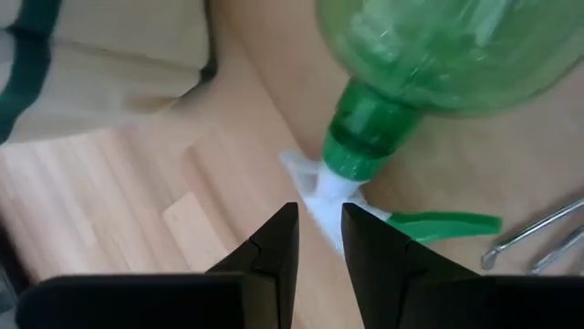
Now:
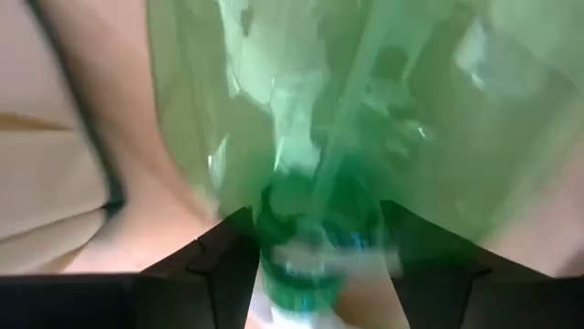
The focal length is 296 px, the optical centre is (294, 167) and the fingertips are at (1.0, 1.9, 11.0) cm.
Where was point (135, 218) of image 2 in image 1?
[216, 90]
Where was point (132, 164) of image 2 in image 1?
[224, 32]
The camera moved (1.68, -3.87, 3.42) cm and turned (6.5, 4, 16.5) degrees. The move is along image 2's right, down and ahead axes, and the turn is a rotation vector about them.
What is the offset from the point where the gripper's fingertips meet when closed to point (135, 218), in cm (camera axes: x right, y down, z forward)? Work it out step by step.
Same point in image 1: (216, 90)
Lens distortion: small
Corrected for the turn = (216, 90) rotated by (-6.5, -4, -16.5) degrees = (181, 151)
Parallax in y = 151 - 218 = -67 px
Pixels from centre = 151 - 167 = -16 px
Depth = (focal length * move down - pixels from centre * move ahead) / parallax = (296 * (-3.87) - (-16) * 3.42) / (-67) = (-1145.52 - (-54.72)) / (-67) = -1090.8 / (-67) = 16.3 cm
Right of the camera = (x - centre x) * depth / focal length = (135 - 294) * 16.3 / 296 = -8.8 cm
Down from the camera = (y - centre y) * depth / focal length = (218 - 167) * 16.3 / 296 = 2.8 cm
Offset = (right, down, depth) - fingertips = (-8.8, 2.8, 16.3) - (1.0, 1.9, 11.0) = (-9.8, 0.9, 5.3) cm
Would the fingertips close on that exact spot? no
